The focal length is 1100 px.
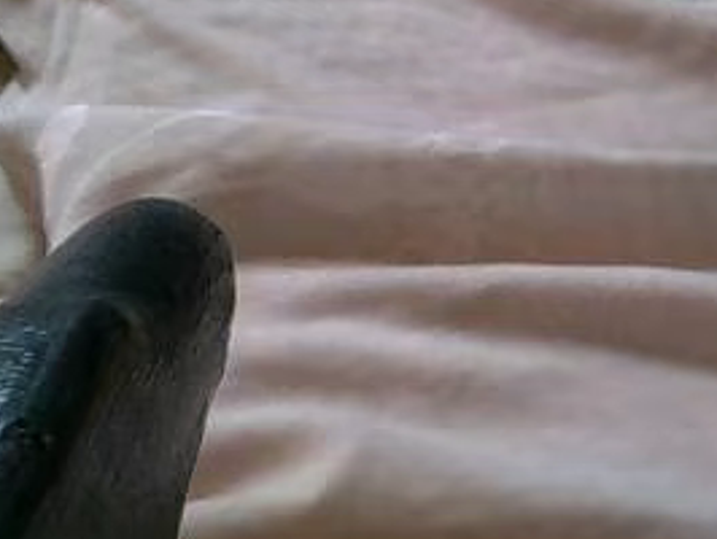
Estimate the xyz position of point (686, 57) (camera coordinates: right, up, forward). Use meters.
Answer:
(0.103, 0.066, 0.330)

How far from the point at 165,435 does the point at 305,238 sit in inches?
7.44

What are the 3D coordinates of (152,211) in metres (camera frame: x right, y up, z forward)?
(-0.018, 0.005, 0.101)

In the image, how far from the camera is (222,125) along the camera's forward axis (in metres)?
0.287

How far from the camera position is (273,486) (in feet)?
0.748

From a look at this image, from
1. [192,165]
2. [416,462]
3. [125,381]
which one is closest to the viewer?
[125,381]

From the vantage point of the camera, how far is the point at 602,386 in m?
0.254

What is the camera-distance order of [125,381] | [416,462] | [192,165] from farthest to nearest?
[192,165] > [416,462] > [125,381]

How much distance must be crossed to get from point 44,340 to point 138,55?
0.860 ft

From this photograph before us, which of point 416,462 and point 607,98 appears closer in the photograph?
point 416,462

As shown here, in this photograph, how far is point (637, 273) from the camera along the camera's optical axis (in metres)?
0.268

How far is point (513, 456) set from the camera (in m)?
0.235

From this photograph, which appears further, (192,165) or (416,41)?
(416,41)

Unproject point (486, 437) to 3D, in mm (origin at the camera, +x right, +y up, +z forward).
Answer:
(29, -37, 239)

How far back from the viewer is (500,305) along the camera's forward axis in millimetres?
266

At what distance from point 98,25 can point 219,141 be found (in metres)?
0.081

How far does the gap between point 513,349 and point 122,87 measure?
136mm

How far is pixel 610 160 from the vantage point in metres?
0.278

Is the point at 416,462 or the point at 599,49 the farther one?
the point at 599,49

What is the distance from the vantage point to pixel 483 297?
266mm

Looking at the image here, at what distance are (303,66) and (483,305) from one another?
101mm

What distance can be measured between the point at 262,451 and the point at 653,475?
84mm

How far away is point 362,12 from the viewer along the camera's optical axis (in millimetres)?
343
